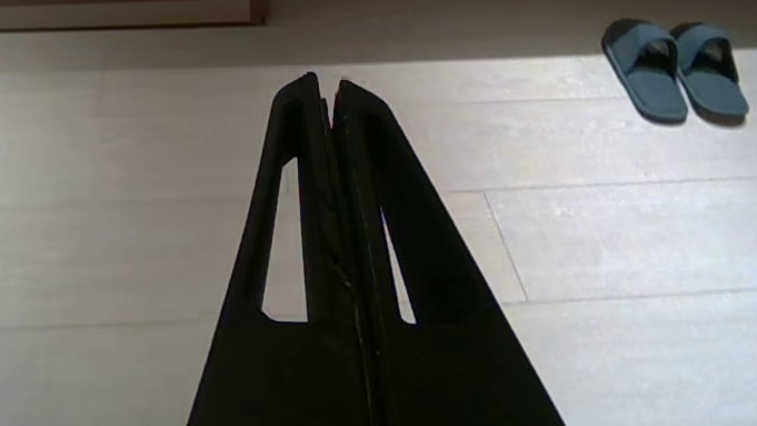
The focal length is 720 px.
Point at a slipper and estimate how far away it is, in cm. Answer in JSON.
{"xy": [638, 45], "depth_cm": 123.3}
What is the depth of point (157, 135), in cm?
112.3
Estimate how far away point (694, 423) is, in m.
0.78
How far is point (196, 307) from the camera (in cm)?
88.0
